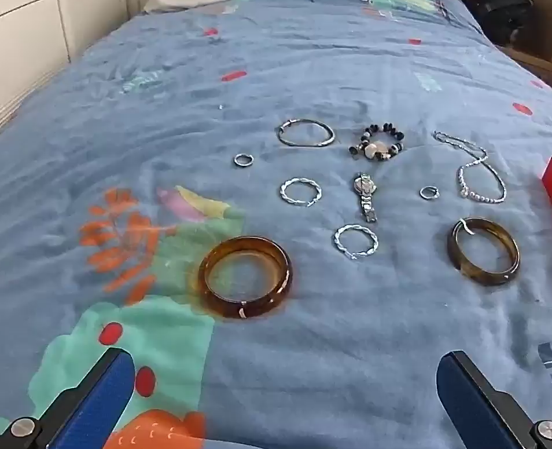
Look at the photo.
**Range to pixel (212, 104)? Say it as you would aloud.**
forty-nine centimetres

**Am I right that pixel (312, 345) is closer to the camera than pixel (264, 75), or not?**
yes

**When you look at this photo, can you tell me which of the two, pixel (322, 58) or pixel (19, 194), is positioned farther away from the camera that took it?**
pixel (322, 58)

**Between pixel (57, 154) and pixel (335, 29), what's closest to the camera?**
pixel (57, 154)

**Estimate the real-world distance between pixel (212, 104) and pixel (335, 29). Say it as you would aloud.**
fifty-six centimetres

